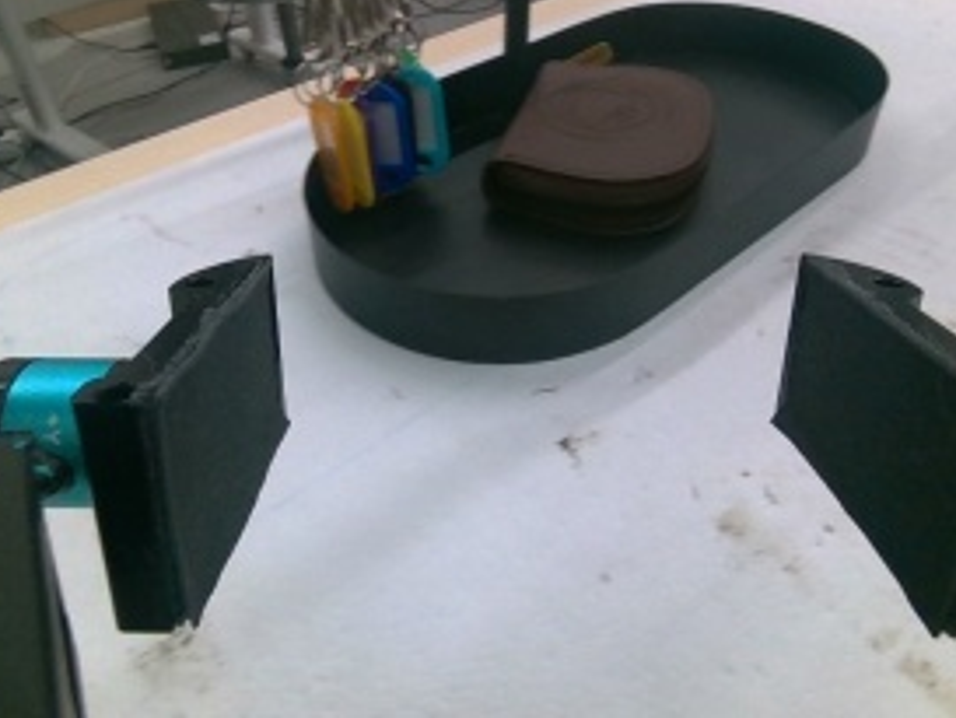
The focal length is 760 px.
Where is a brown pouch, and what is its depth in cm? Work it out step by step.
Pixel: (597, 166)
Edges: (499, 148), (712, 148)
Span in pixels = 712 - 499 = 213 px
Physical span ~ 8.6 cm
Distance = focal length * physical span / span in pixels = 760 * 8.6 / 213 = 30.7 cm
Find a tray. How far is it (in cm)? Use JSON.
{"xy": [463, 295], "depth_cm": 23.8}
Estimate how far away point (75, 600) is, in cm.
19.7
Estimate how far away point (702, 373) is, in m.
0.250
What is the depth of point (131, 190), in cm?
35.1
